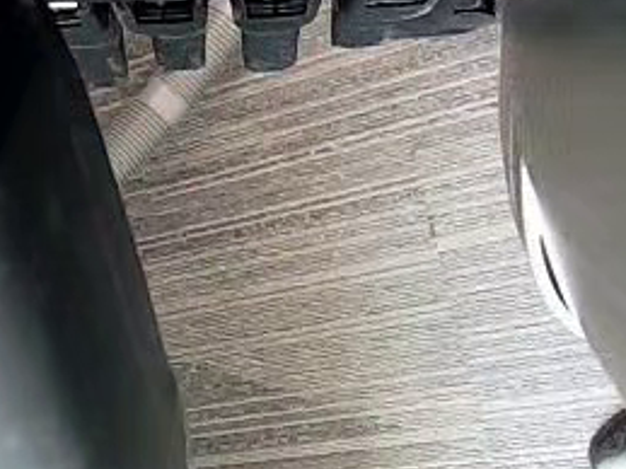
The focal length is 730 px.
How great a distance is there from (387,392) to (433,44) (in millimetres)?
309

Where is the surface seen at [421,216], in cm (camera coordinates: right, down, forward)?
(9.1, -1.5, 64.6)

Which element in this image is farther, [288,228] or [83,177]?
[288,228]

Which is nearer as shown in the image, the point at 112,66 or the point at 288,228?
the point at 112,66

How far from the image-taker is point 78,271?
6.1 cm

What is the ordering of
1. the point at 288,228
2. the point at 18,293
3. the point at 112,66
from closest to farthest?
the point at 18,293, the point at 112,66, the point at 288,228

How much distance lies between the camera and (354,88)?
2.055 ft

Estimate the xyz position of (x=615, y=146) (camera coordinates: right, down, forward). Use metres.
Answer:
(0.037, -0.011, 0.097)

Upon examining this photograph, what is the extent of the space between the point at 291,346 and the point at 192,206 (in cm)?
16.0

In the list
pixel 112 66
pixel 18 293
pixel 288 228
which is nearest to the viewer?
pixel 18 293

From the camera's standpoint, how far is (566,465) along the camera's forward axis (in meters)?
0.683

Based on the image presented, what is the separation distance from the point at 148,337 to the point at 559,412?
65.0 cm

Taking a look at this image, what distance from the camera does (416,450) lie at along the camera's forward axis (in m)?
0.698

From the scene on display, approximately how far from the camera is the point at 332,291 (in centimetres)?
67.3

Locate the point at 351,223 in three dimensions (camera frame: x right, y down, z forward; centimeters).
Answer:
(3.3, -0.9, 65.5)

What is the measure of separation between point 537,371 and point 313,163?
26.0 cm

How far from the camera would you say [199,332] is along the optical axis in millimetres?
700

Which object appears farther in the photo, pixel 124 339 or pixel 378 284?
pixel 378 284

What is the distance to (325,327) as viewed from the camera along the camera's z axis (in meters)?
0.682

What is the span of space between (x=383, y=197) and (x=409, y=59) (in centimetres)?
11.8

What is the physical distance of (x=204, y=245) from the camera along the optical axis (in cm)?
67.9

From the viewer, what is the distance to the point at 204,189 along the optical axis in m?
0.666

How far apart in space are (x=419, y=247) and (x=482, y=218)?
5.6 centimetres
